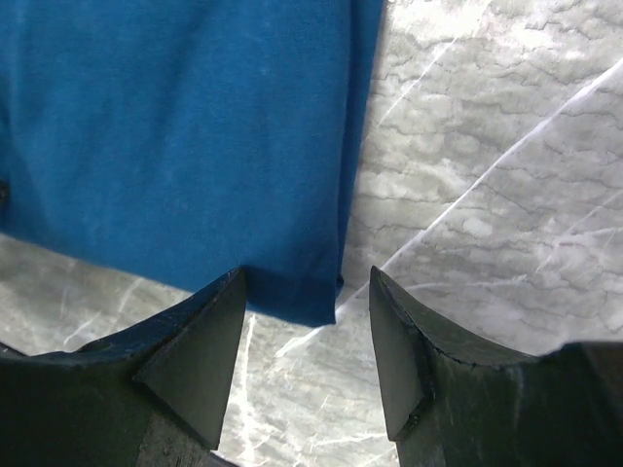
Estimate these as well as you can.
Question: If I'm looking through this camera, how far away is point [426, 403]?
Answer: 6.9 centimeters

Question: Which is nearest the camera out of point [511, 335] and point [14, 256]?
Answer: Point [511, 335]

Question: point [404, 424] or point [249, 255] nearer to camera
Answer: Point [404, 424]

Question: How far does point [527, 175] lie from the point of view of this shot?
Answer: 12.8 centimeters

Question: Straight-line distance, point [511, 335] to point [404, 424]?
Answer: 8.9 centimeters

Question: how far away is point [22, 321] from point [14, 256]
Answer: 5.3 centimeters

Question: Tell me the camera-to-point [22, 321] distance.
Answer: 25.0 centimeters

